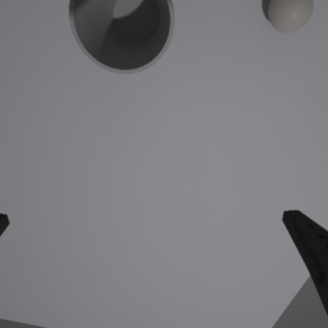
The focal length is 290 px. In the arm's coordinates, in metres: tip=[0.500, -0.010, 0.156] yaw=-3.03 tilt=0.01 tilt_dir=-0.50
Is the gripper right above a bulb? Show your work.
Bulb: at (290, 8)
Where the gripper would land: (164, 78)
Error right in the picture ≈ 0.110 m
Error up in the picture ≈ 0.066 m
Picture right, in the arm's axes = (cos(yaw), sin(yaw)) = (cos(-3.03), sin(-3.03)) = (-0.994, -0.111)
Picture up, in the arm's axes = (-sin(yaw), cos(yaw)) = (0.111, -0.994)
Move = error right * picture right + error up * picture up = 0.110 * (-0.994, -0.111) + 0.066 * (0.111, -0.994) = (-0.102, -0.078) m
New position = tip + move = (0.500, -0.010) + (-0.102, -0.078) = (0.398, -0.088) m
Length of the move = sqrt((-0.102)^2 + (-0.078)^2) = 0.128 m
Lined up (within 0.02 m)? 0.128 >= 0.02, so no
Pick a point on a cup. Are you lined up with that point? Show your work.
Cup: at (122, 24)
Where the gripper would land: (164, 78)
Error right in the picture ≈ -0.040 m
Error up in the picture ≈ 0.054 m
Picture right, in the arm's axes = (cos(yaw), sin(yaw)) = (cos(-3.03), sin(-3.03)) = (-0.994, -0.111)
Picture up, in the arm's axes = (-sin(yaw), cos(yaw)) = (0.111, -0.994)
Move = error right * picture right + error up * picture up = -0.040 * (-0.994, -0.111) + 0.054 * (0.111, -0.994) = (0.046, -0.049) m
New position = tip + move = (0.500, -0.010) + (0.046, -0.049) = (0.546, -0.059) m
Length of the move = sqrt(0.046^2 + (-0.049)^2) = 0.067 m
Lined up (within 0.02 m)? 0.067 >= 0.02, so no
